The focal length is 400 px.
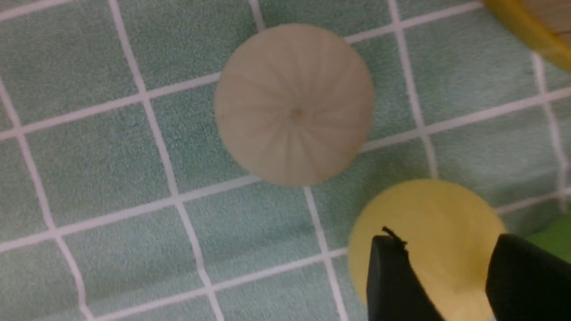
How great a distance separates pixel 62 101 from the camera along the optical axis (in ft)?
0.489

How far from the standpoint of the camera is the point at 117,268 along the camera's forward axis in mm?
159

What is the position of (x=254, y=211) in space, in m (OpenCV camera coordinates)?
(-0.013, 0.018, 0.158)

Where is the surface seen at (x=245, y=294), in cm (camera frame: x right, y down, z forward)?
(-1.7, 5.2, 16.2)

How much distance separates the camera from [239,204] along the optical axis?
157mm

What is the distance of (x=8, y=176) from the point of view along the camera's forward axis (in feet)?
0.499

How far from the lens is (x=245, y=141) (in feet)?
0.492

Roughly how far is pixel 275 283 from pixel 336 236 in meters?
0.031

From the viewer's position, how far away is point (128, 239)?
0.516ft

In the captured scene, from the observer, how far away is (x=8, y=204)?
15.4cm

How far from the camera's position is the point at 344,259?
0.529 feet

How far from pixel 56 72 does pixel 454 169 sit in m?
0.154

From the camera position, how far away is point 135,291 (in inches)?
6.30

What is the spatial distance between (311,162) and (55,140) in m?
0.096

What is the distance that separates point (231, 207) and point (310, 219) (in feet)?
0.102

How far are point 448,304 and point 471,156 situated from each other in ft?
0.200

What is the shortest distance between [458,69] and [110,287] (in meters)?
0.159

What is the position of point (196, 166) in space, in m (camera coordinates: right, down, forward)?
(-0.035, 0.001, 0.154)
